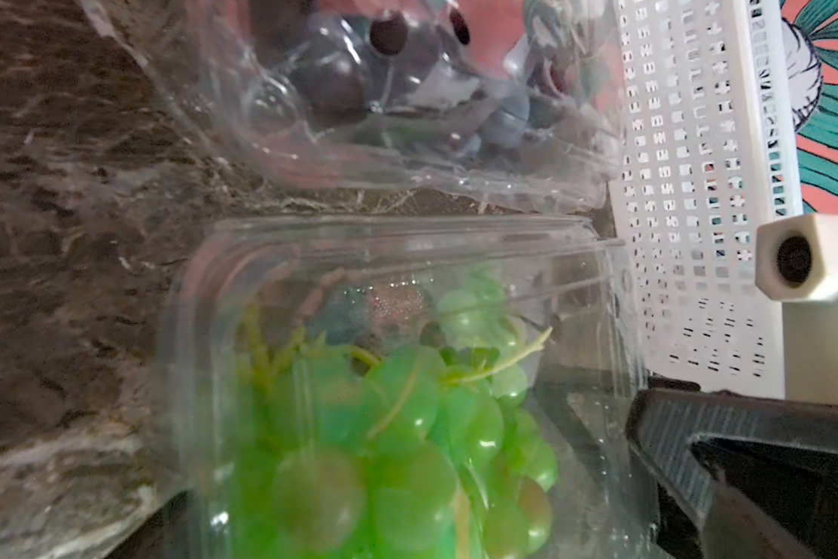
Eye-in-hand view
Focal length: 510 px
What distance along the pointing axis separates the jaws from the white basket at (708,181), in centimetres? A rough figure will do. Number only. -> 22
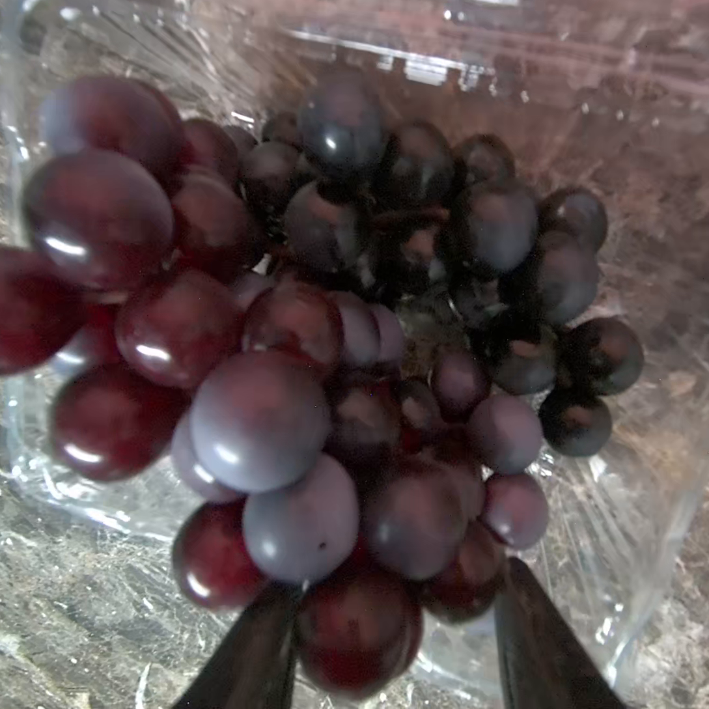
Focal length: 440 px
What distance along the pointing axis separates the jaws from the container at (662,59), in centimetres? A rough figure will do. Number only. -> 7
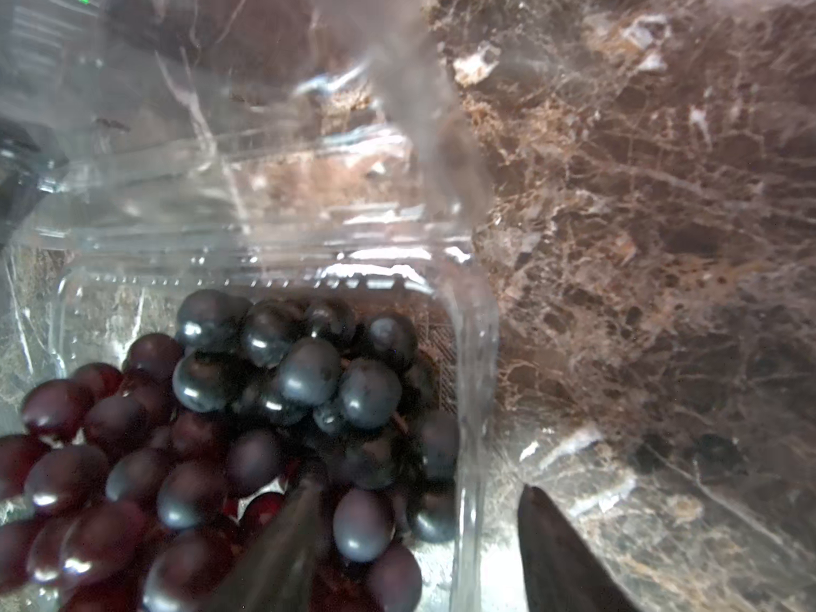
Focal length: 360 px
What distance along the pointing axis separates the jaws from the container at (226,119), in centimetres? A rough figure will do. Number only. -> 14
